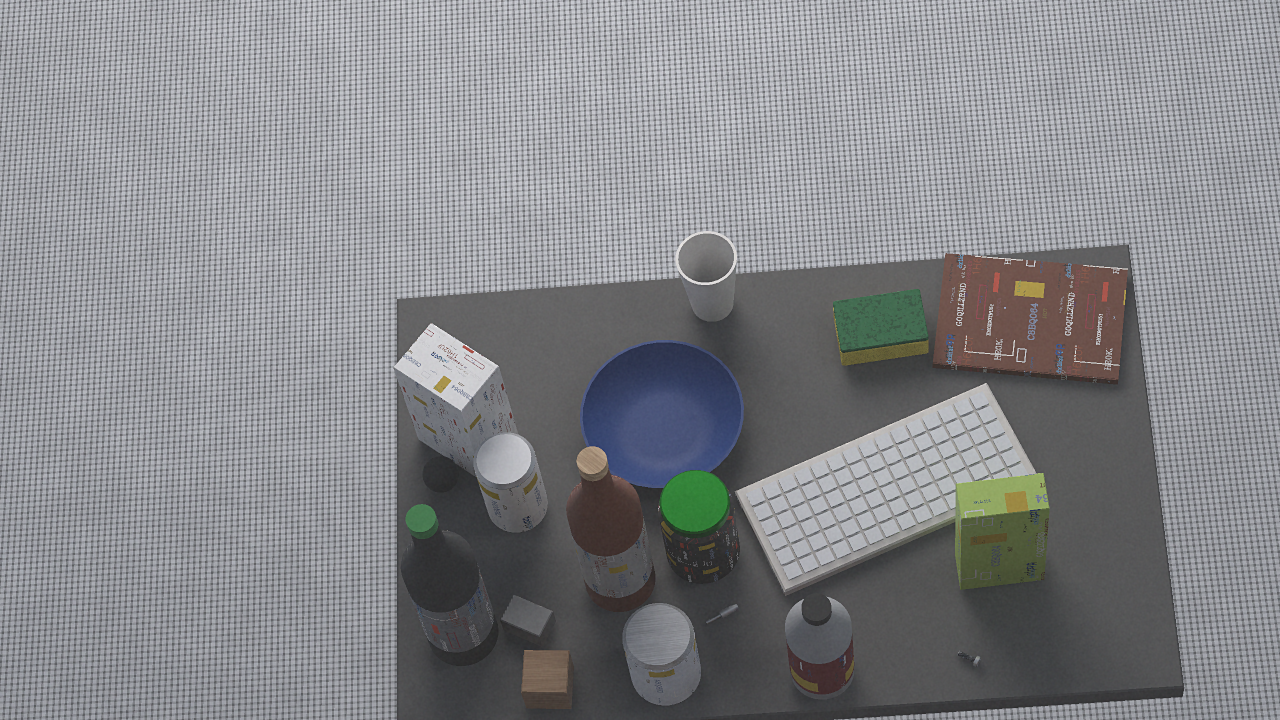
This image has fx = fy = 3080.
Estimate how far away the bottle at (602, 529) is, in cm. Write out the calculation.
Actual span ≈ 7.3 cm
Edges: (573, 537), (643, 520)
Span in the image = √((643 − 573)² + (537 − 520)²) = 72 px
Distance = focal length × actual span / span in the image = 3080 × 7.3 / 72 = 312.3 cm
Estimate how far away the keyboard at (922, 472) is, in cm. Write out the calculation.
Actual span ≈ 30.0 cm
Edges: (759, 543), (1013, 433)
Span in the image = √((1013 − 759)² + (543 − 433)²) = 277 px
Distance = focal length × actual span / span in the image = 3080 × 30.0 / 277 = 333.6 cm
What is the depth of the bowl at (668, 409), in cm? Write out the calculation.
Actual span ≈ 17.7 cm
Edges: (584, 438), (738, 386)
Span in the image = √((738 − 584)² + (438 − 386)²) = 163 px
Distance = focal length × actual span / span in the image = 3080 × 17.7 / 163 = 334.5 cm
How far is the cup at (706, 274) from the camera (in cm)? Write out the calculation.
Actual span ≈ 10.3 cm
Edges: (706, 231), (706, 320)
Span in the image = 320 − 231 = 89 px
Distance = focal length × actual span / span in the image = 3080 × 10.3 / 89 = 356.4 cm
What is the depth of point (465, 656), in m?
3.241
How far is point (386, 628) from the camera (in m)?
4.020
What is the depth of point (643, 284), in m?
3.454
